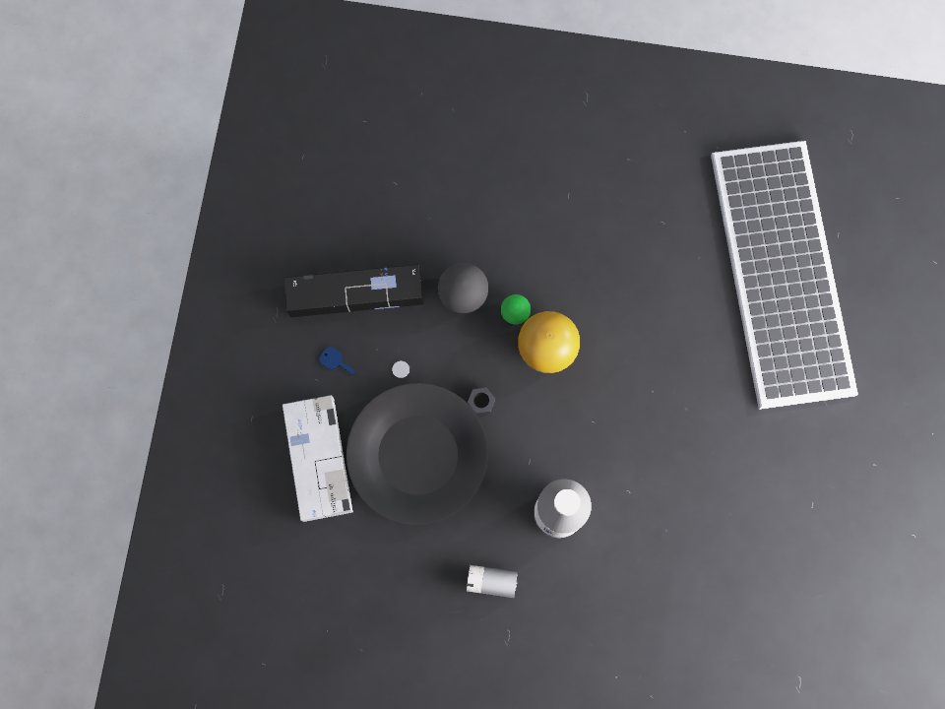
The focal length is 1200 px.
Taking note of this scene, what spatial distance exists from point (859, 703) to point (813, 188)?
67.6 centimetres

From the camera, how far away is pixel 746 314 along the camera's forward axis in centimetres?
159.8

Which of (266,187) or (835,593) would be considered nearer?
(835,593)

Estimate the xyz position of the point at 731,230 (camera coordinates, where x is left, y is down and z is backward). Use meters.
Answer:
(-0.350, -0.167, -1.622)

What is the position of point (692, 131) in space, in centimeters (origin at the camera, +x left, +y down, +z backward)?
(-30.5, -31.0, -166.7)

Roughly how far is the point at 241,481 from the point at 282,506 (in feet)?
0.21

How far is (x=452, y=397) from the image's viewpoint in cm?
156.9

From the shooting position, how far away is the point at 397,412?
5.177 feet

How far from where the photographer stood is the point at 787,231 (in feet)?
5.31

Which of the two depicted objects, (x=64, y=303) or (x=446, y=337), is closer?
(x=446, y=337)

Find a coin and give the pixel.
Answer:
(401, 369)

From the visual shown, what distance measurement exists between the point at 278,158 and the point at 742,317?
67.0 cm

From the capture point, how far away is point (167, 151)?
2.33 metres

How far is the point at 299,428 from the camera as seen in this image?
1551 mm

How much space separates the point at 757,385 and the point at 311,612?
2.131 feet

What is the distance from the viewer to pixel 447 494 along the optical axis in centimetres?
155.4

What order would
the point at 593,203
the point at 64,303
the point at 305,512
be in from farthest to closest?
the point at 64,303, the point at 593,203, the point at 305,512

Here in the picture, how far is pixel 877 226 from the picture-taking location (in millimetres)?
1637
